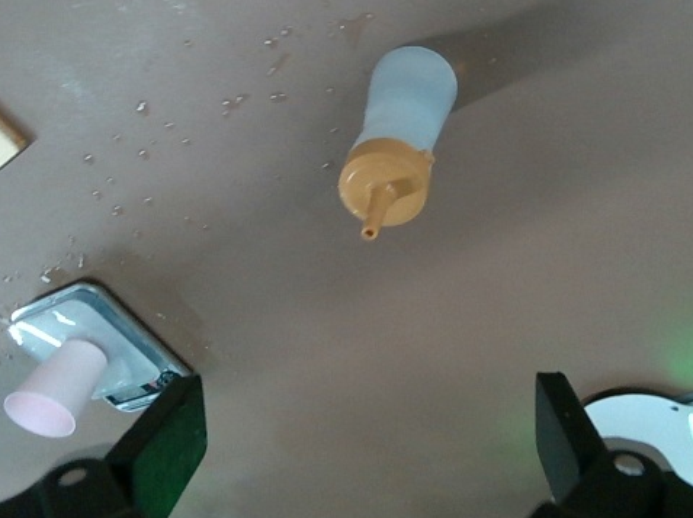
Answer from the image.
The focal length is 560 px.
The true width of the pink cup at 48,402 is 6.6 cm.
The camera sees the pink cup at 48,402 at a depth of 58.1 cm.
